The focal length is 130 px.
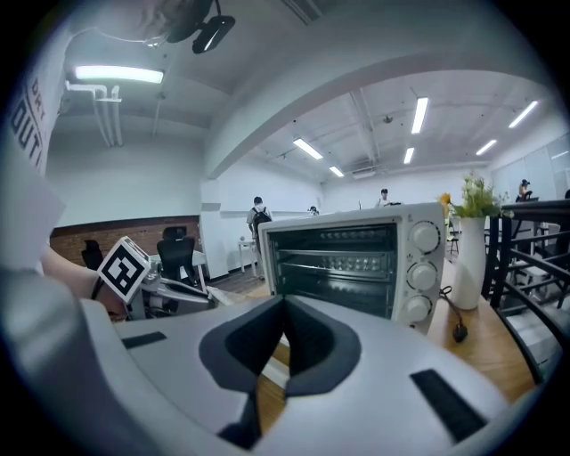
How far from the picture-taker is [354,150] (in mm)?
4250

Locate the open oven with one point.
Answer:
(356,257)

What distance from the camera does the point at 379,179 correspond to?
16.046ft

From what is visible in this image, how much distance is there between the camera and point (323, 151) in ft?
14.026

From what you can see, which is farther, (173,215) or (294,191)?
(294,191)

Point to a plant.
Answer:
[468, 257]

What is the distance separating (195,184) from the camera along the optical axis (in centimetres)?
238.9

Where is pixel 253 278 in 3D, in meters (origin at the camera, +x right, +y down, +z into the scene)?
(-0.709, 1.013, 2.637)

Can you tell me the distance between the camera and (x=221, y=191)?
111.48 inches

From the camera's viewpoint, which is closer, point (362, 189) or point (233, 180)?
point (233, 180)

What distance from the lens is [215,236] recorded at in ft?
8.519

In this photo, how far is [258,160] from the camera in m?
3.647

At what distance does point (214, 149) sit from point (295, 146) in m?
2.597

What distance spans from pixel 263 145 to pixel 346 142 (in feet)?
8.772

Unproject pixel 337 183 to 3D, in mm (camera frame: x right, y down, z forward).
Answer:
(2374, -2191, 6032)

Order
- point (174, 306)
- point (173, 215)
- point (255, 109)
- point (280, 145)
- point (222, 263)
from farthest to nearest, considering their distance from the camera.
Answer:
point (280, 145)
point (222, 263)
point (173, 215)
point (255, 109)
point (174, 306)

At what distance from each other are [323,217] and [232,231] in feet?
10.187

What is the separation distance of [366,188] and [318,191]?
7.332ft

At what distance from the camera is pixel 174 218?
2.125 metres

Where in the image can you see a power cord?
[459,329]
